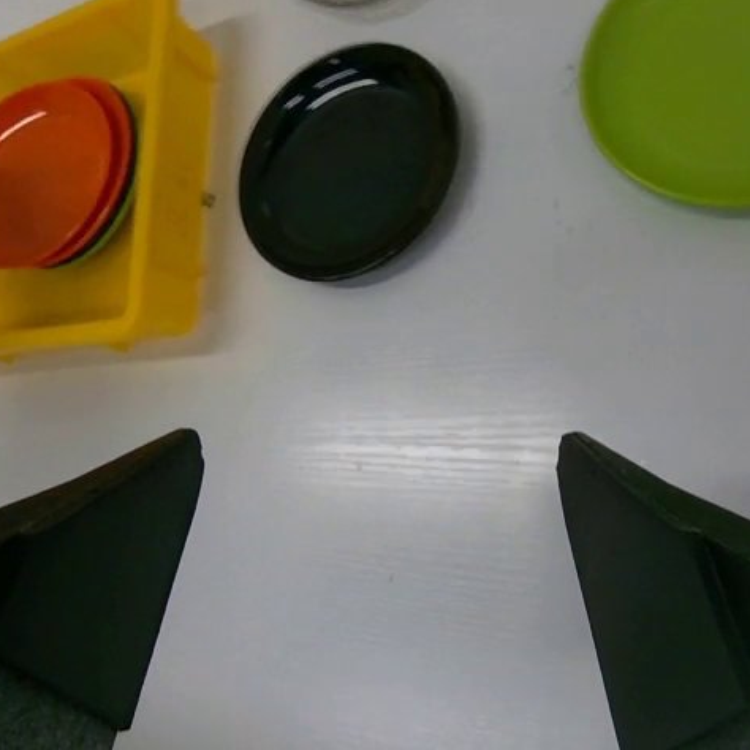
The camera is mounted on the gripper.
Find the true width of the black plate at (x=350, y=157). Around 14.8 cm
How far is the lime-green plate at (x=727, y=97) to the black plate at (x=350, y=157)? Around 20.5 cm
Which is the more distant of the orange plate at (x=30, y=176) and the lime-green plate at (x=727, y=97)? The orange plate
